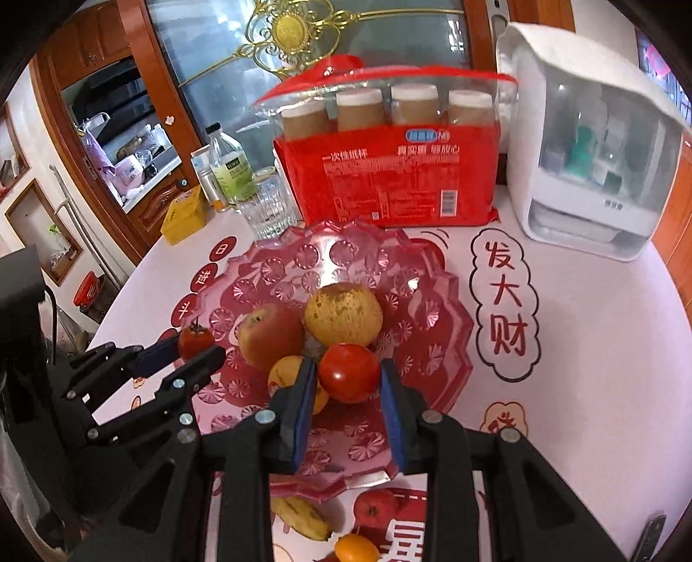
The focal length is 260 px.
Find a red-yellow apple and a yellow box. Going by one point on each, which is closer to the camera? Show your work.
Red-yellow apple: at (270, 335), depth ~ 23.1 cm
Yellow box: at (184, 213), depth ~ 48.8 cm
Compare the depths: 23.1 < 48.8
Closer to the camera: red-yellow apple
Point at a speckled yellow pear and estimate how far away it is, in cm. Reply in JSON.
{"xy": [343, 313], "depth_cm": 22.1}
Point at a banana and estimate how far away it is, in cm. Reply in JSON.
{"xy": [302, 516], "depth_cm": 15.1}
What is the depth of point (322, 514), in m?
0.172
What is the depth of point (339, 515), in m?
0.170
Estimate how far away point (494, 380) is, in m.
0.215
